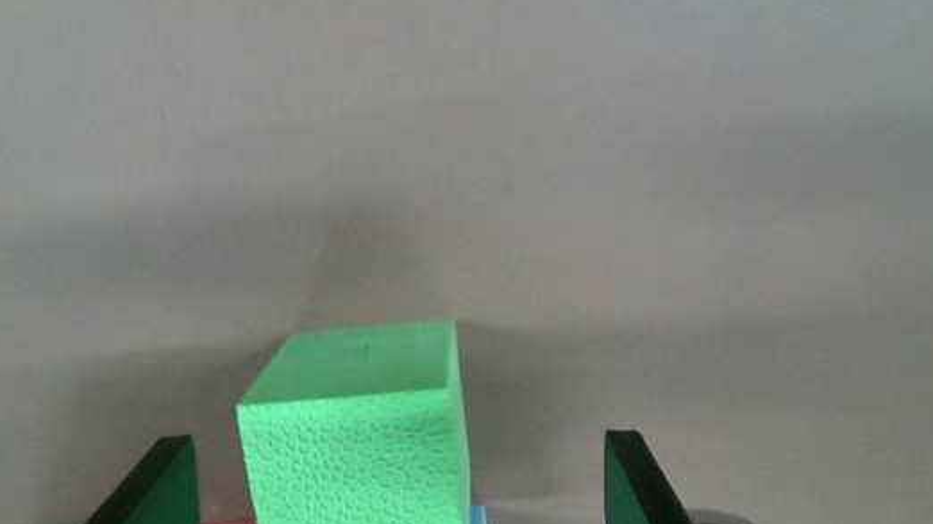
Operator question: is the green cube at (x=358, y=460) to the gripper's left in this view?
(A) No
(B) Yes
B
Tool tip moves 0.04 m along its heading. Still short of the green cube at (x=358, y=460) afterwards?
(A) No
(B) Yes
A
